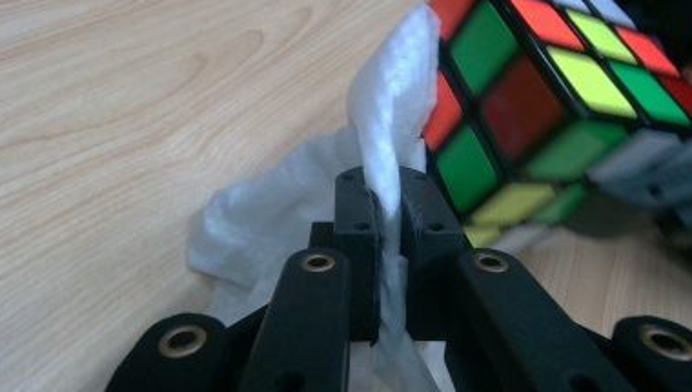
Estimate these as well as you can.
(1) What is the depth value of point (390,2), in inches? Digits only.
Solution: 11.6
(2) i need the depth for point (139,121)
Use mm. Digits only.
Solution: 166
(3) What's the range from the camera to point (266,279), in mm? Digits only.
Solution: 127
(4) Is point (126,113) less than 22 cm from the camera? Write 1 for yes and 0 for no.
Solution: 1
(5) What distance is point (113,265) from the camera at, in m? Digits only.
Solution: 0.131
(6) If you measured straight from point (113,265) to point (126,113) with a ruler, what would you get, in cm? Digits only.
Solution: 7.0
